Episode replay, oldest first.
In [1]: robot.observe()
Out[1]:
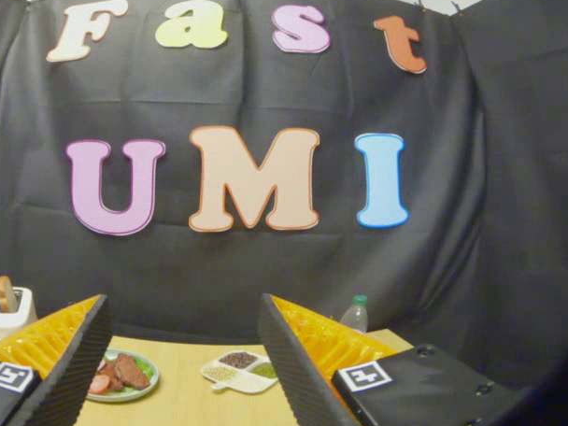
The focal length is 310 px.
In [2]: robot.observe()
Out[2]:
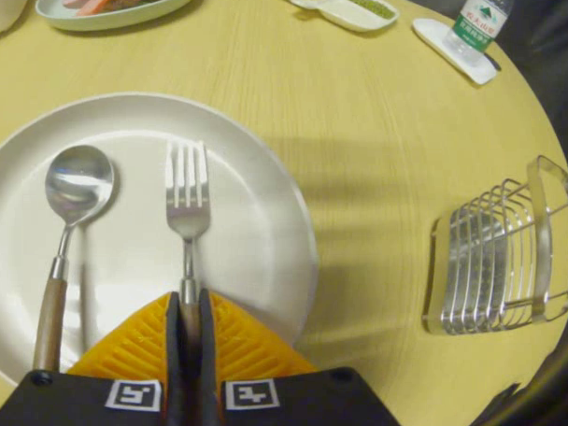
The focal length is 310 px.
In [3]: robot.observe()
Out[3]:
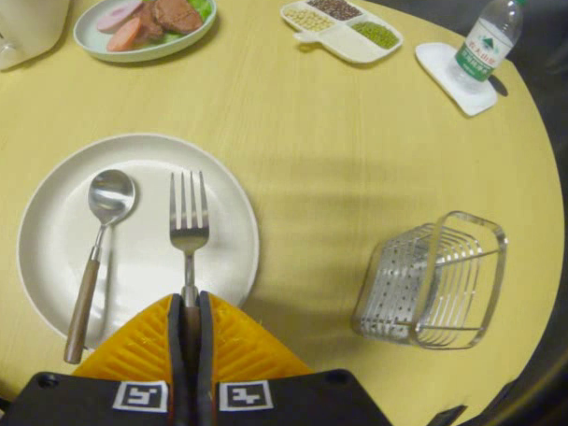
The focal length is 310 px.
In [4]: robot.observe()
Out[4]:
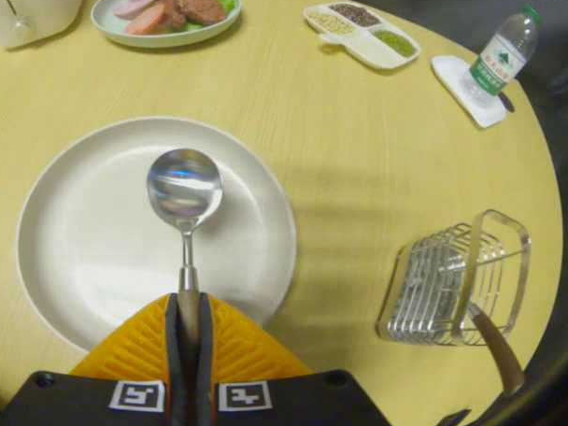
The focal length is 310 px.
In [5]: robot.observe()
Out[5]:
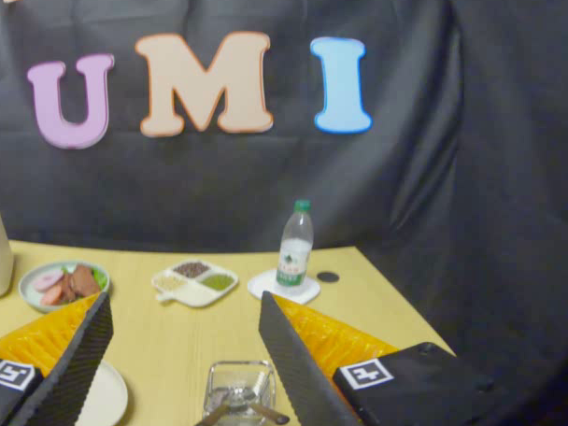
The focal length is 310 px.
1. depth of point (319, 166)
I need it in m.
Approximately 0.858 m.
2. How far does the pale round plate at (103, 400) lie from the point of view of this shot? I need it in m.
0.293 m.
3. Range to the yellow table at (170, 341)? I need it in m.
About 0.462 m.
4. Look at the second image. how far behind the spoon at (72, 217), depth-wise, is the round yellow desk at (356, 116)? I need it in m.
It's 0.095 m farther away.
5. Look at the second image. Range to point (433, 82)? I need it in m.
0.296 m.
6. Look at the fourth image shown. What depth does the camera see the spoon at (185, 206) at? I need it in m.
0.157 m or so.
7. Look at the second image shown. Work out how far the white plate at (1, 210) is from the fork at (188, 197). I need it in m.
Straight line: 0.126 m.
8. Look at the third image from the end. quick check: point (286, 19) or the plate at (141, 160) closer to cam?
the plate at (141, 160)
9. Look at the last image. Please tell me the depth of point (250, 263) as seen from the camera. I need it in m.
The depth is 0.766 m.
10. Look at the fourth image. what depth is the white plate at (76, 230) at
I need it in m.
The depth is 0.205 m.
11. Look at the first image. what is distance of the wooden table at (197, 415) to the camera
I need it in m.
About 0.423 m from the camera.
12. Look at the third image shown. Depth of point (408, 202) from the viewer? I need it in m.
About 0.303 m.
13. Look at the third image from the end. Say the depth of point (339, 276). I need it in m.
Approximately 0.270 m.
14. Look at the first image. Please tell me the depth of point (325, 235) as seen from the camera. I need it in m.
Maybe 0.862 m.
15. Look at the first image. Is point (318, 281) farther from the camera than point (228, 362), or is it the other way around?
It would be point (318, 281).
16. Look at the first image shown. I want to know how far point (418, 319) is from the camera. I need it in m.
0.906 m or so.
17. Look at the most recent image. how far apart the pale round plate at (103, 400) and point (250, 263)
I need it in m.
0.519 m or so.
